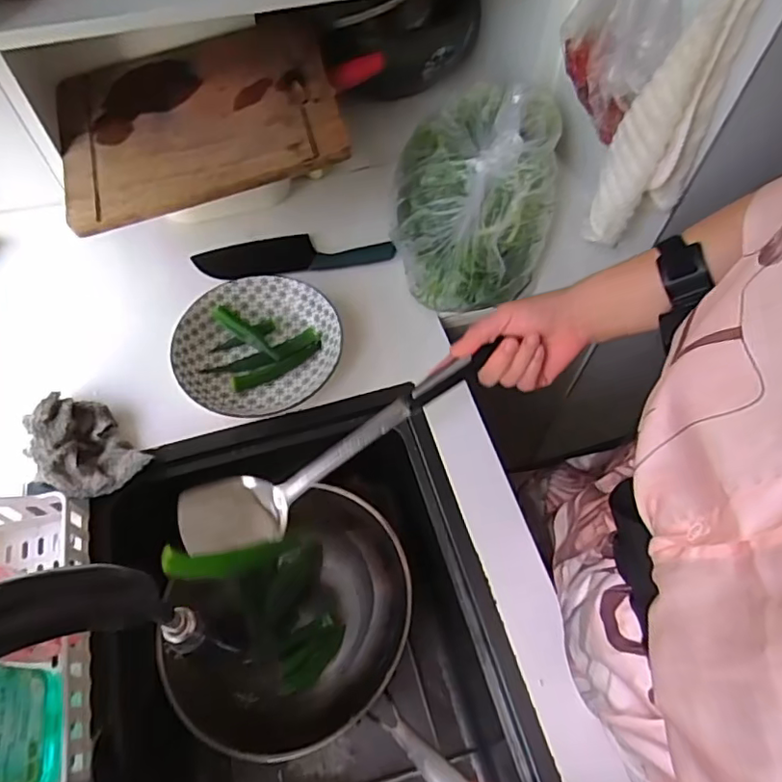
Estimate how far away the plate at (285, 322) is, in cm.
70.3
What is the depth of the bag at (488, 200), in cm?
75.7
